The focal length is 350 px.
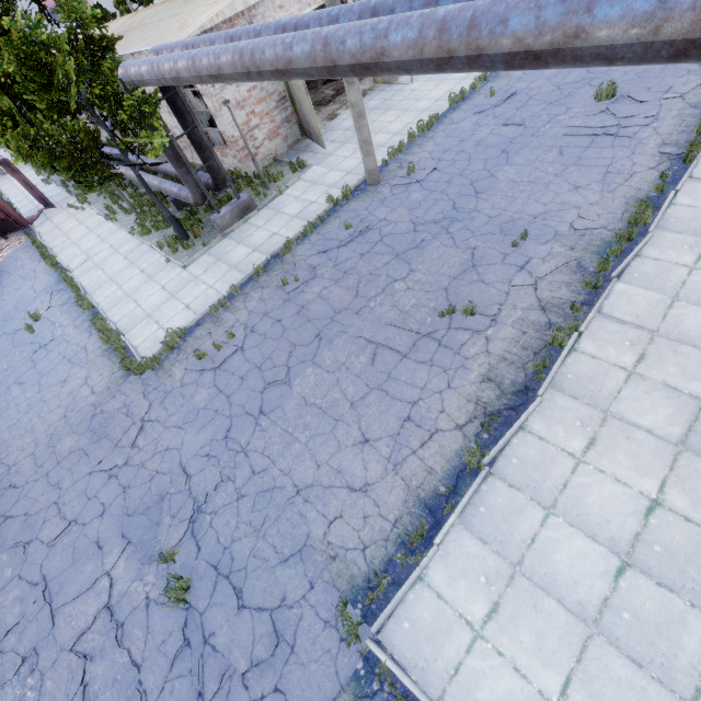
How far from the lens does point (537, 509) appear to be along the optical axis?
542 cm

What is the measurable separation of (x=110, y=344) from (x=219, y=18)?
12.3 m

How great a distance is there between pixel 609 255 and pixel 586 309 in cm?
169

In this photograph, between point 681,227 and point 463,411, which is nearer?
point 463,411

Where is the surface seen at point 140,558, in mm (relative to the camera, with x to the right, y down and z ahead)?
(-3976, 3935, 6645)

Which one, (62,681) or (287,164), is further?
(287,164)

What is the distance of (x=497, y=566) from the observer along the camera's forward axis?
5.13 metres

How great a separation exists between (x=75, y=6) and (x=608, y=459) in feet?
51.2

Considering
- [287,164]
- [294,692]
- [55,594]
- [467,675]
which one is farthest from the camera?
[287,164]

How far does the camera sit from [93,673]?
18.7ft

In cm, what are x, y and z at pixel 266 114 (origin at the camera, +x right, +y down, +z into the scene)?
(-371, -1046, 1554)

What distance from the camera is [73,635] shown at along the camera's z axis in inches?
243

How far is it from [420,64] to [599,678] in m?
7.62

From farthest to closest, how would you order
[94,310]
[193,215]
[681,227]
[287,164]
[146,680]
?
[287,164]
[193,215]
[94,310]
[681,227]
[146,680]

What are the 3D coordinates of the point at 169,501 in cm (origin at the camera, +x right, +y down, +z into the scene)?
(-377, 313, 729)

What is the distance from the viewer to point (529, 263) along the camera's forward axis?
332 inches

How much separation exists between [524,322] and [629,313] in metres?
1.87

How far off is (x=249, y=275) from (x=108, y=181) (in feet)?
18.1

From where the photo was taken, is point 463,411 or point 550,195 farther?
point 550,195

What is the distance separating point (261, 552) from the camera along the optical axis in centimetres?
617

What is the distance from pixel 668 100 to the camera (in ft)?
35.5

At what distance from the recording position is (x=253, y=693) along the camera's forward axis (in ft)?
16.5

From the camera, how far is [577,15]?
2955 mm
